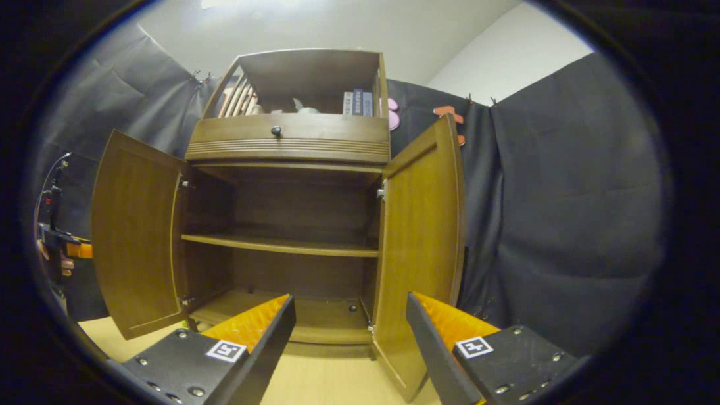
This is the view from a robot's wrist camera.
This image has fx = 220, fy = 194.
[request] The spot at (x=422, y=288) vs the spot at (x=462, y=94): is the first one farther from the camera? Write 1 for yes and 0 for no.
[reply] 0
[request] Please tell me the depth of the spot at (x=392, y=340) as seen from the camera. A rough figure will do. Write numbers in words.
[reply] Thirty-three centimetres
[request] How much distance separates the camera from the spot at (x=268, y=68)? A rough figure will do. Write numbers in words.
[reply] Sixty-eight centimetres
